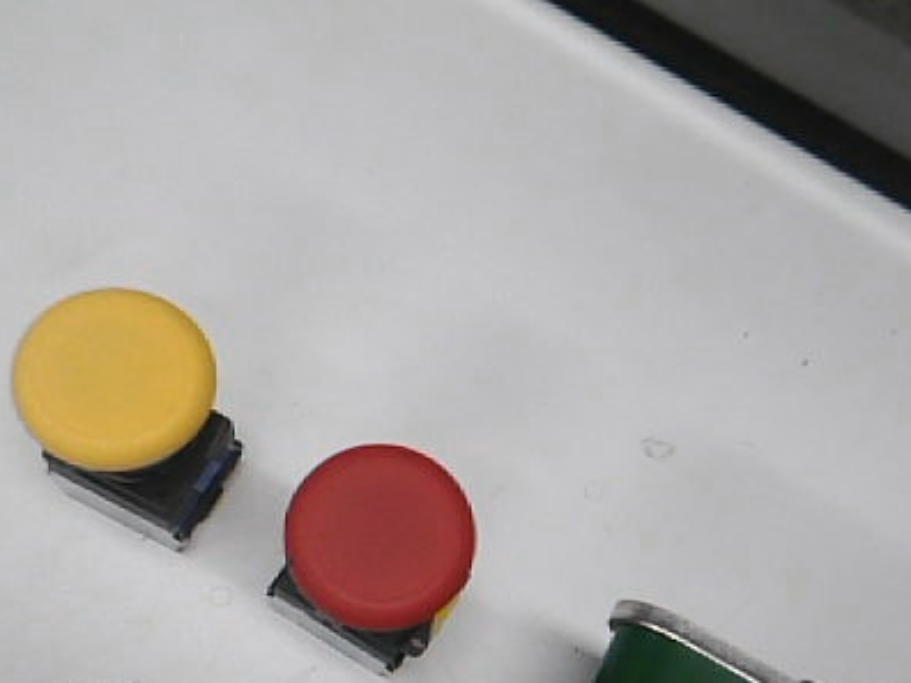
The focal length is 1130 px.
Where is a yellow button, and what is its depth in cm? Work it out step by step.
Pixel: (111, 366)
Edges: (115, 288), (115, 470)
Span in pixels = 470 - 288 = 182 px
Actual span ≈ 3.7 cm
Depth = focal length * actual span / span in pixels = 1130 * 3.7 / 182 = 23.0 cm
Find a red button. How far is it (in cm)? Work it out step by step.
Pixel: (378, 525)
Edges: (286, 536), (475, 536)
Span in pixels = 475 - 286 = 189 px
Actual span ≈ 3.7 cm
Depth = focal length * actual span / span in pixels = 1130 * 3.7 / 189 = 22.1 cm
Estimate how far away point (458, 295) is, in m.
0.32
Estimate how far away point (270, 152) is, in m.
0.32
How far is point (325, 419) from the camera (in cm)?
30.2
